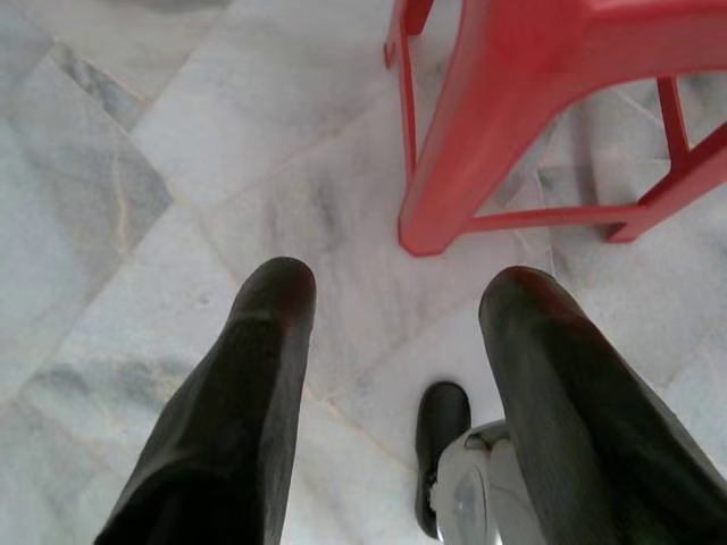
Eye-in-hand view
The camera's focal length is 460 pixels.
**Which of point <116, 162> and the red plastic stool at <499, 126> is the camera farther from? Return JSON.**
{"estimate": "point <116, 162>"}

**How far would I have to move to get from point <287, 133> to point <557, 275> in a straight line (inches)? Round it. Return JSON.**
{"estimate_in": 18}

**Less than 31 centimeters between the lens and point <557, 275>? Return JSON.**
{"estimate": false}

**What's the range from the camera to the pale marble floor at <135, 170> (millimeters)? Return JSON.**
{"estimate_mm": 707}

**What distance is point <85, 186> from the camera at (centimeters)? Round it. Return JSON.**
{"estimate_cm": 71}

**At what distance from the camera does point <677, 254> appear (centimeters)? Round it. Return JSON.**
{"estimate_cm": 67}

